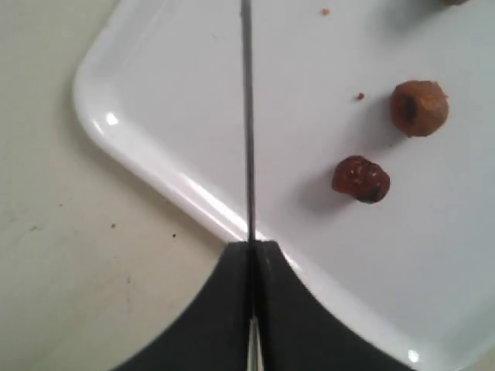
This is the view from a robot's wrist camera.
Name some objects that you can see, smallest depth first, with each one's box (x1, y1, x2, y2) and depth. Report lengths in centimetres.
- brown round dried fruit: [391, 80, 449, 137]; 16.7 cm
- brown round dried fruit: [332, 155, 390, 203]; 17.7 cm
- white tray: [74, 0, 495, 371]; 19.2 cm

